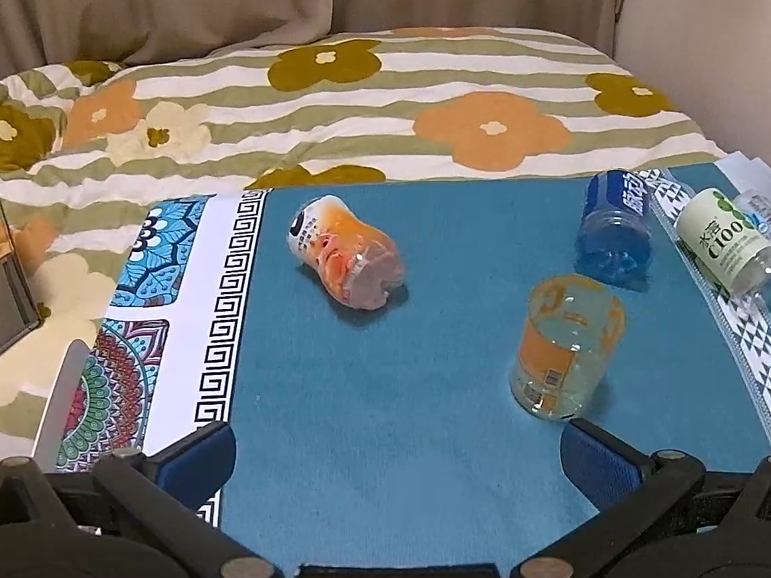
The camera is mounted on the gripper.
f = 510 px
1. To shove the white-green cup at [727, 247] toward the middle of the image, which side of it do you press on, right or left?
Right
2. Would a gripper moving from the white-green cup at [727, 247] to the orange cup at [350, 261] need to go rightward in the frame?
No
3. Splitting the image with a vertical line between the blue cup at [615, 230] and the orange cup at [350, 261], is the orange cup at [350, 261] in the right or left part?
Left
